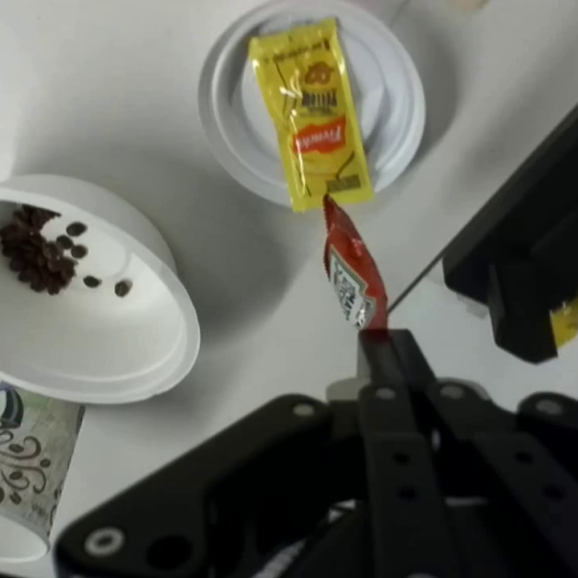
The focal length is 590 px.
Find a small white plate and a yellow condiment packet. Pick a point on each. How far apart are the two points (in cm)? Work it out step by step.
Small white plate: at (388, 95), depth ≈ 24.8 cm
Yellow condiment packet: at (295, 57), depth ≈ 22.7 cm
Difference in the image plane ≈ 4.0 cm
Depth difference = 24.8 - 22.7 = 2.1 cm
Straight-line distance = √(difference in the image plane² + depth difference²) = √(4.0² + 2.1²) = 4.5 cm
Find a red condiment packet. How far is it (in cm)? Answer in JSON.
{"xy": [352, 266], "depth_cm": 17.4}
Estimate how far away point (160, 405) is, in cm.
43.5
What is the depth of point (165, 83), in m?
0.257
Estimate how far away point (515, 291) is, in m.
0.266
